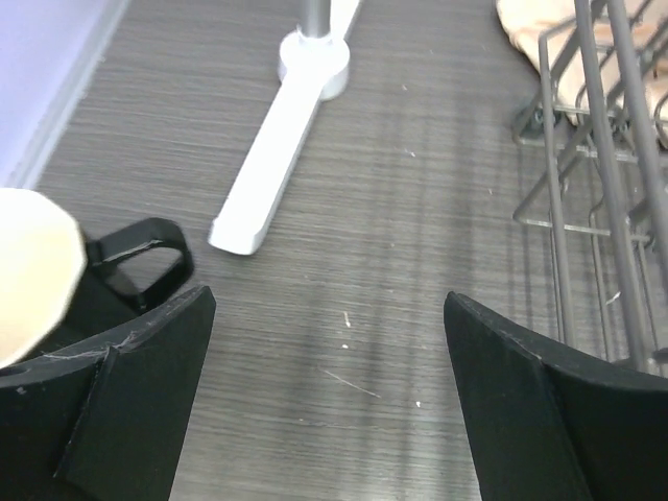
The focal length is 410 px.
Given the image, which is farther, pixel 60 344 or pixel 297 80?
pixel 297 80

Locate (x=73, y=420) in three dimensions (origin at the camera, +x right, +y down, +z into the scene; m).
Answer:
(-0.045, 0.029, 0.070)

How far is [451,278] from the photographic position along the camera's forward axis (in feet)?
0.914

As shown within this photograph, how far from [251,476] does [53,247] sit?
15.6 centimetres

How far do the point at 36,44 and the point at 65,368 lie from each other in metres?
0.387

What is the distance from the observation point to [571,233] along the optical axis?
296 millimetres

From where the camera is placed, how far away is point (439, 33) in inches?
15.10

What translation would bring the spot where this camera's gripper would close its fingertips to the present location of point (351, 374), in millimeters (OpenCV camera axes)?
(13, 58, 101)

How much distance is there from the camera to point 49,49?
0.349 metres

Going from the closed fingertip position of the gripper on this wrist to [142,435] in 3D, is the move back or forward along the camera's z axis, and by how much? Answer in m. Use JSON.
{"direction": "back", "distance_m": 0.054}

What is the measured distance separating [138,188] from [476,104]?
28.2 centimetres

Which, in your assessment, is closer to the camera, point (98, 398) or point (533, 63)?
point (98, 398)

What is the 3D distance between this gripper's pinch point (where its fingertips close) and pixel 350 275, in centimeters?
12.9

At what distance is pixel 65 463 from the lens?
0.068m

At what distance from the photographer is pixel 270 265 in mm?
280

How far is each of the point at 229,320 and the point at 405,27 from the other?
1.040ft

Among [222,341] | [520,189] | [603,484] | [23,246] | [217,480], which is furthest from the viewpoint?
[520,189]

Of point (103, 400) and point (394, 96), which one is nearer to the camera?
point (103, 400)

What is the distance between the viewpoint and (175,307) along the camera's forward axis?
0.120 metres

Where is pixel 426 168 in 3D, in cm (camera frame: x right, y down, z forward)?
(7.2, -6.5, 31.7)

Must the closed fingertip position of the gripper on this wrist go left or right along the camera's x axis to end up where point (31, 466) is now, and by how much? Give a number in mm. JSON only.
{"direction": "left", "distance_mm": 45}

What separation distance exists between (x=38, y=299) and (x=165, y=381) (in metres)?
0.081

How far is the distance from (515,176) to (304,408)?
0.231 m

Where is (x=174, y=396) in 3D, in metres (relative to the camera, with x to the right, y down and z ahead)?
(-0.045, 0.040, 0.114)

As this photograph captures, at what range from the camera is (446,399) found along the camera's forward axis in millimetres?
245

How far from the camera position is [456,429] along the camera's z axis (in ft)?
0.780

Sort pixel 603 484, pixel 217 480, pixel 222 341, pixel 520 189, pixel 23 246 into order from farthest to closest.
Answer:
pixel 520 189 → pixel 222 341 → pixel 217 480 → pixel 23 246 → pixel 603 484
